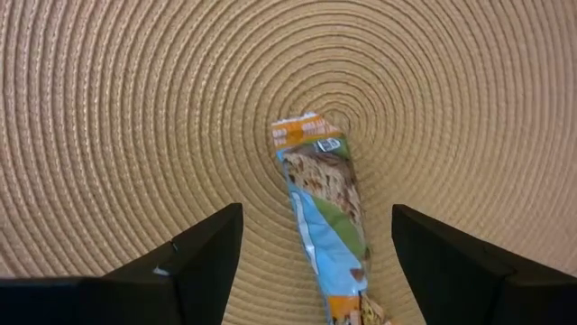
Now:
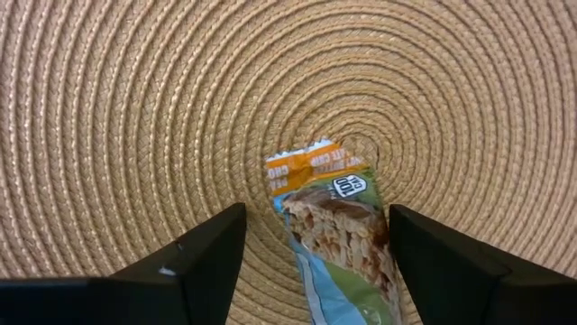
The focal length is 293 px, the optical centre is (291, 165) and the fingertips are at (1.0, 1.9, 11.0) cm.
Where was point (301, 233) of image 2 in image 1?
[295, 175]
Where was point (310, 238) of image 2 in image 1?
[301, 179]
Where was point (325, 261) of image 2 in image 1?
[311, 195]
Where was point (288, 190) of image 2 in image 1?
[287, 146]
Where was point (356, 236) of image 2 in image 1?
[333, 178]
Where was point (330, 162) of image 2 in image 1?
[315, 128]
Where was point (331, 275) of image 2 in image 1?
[316, 205]
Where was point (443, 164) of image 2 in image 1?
[396, 134]
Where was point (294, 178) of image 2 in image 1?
[290, 137]
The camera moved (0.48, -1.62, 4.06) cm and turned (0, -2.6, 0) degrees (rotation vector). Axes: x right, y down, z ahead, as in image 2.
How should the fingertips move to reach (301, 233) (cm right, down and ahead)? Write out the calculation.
Match in image 1: (295, 175)
Lens distortion: small
With the camera's turn undone = (295, 175) rotated by (0, 2.6, 0) degrees = (308, 175)
Parallax in y = 175 - 233 = -58 px
Pixels from centre = 175 - 165 = 10 px
Depth = (focal length · move down - pixels from centre · move ahead) / parallax = (293 · (-1.62) - 10 · 4.06) / (-58) = (-474.66 - 40.6) / (-58) = -515.26 / (-58) = 8.9 cm
Right of the camera = (x - centre x) · depth / focal length = (301 - 291) · 8.9 / 293 = 0.3 cm
Down from the camera = (y - centre y) · depth / focal length = (233 - 165) · 8.9 / 293 = 2.1 cm
From the fingertips = (right, down, depth) - fingertips = (0.3, 2.1, 8.9) - (1.0, 1.9, 11.0) = (-0.7, 0.2, -2.1) cm
Is that point where the fingertips would close? yes
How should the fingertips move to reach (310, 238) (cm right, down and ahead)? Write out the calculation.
Match in image 1: (301, 179)
Lens distortion: small
With the camera's turn undone = (301, 179) rotated by (0, 2.6, 0) degrees = (314, 179)
Parallax in y = 179 - 238 = -59 px
Pixels from centre = 179 - 165 = 14 px
Depth = (focal length · move down - pixels from centre · move ahead) / parallax = (293 · (-1.62) - 14 · 4.06) / (-59) = (-474.66 - 56.84) / (-59) = -531.5 / (-59) = 9.0 cm
Right of the camera = (x - centre x) · depth / focal length = (310 - 291) · 9.0 / 293 = 0.6 cm
Down from the camera = (y - centre y) · depth / focal length = (238 - 165) · 9.0 / 293 = 2.2 cm
From the fingertips = (right, down, depth) - fingertips = (0.6, 2.2, 9.0) - (1.0, 1.9, 11.0) = (-0.4, 0.3, -2.0) cm
Is that point where the fingertips would close? yes
